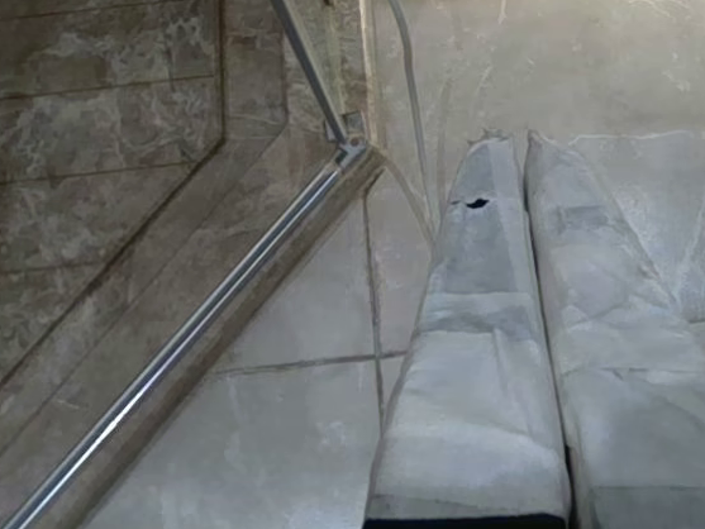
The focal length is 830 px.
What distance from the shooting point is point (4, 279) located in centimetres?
68.5

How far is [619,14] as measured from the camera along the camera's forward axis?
68.5 centimetres

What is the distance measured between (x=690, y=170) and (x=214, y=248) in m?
0.40

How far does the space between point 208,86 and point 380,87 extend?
0.15 m

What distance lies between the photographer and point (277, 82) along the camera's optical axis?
698mm

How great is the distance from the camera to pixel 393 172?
0.69 metres

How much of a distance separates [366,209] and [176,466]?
247 mm

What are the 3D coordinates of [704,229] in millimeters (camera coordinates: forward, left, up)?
(648, -289, 28)

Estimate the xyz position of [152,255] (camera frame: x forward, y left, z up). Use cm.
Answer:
(67.8, 15.8, 0.9)

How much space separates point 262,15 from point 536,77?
0.24 metres

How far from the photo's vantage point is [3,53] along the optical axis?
28.61 inches

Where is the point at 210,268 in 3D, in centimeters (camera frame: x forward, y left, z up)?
(66.4, 11.0, -0.2)

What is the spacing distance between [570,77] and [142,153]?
14.38 inches

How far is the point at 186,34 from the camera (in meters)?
0.72

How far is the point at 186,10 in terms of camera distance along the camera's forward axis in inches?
28.36

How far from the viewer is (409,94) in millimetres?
695

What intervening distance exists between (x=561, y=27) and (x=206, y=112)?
1.027ft

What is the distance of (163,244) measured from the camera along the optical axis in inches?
26.70
